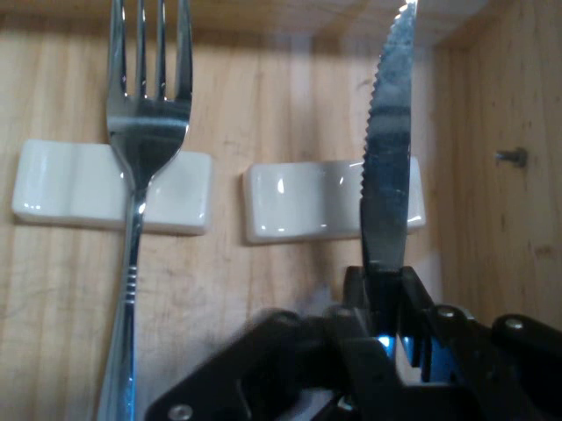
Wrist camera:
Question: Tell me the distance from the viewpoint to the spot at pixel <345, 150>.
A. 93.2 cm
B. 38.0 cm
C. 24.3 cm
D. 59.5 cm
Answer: C

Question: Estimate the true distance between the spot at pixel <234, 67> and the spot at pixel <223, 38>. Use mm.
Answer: 15 mm

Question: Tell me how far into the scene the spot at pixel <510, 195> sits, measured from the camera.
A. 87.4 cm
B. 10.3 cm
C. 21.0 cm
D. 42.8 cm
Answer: C

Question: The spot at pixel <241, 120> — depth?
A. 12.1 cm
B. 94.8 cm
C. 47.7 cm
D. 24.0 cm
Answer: D

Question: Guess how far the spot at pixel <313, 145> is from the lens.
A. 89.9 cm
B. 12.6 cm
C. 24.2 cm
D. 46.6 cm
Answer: C

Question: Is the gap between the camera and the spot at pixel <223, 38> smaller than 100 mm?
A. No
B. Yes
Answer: A

